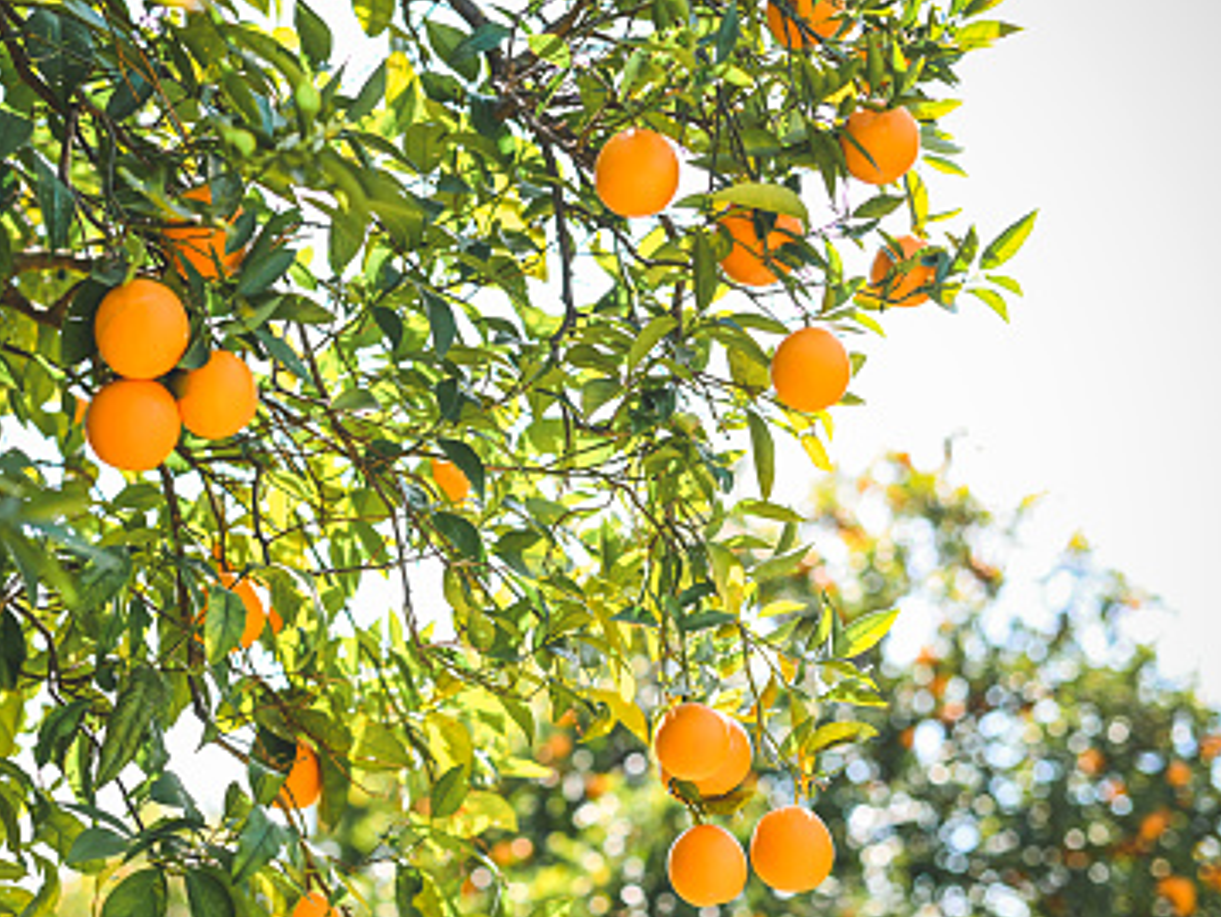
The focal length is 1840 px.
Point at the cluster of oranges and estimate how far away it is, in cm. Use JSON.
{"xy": [714, 847], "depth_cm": 134.1}
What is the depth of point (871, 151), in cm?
128.4
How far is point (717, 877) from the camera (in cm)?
133.7
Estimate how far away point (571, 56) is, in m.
1.375
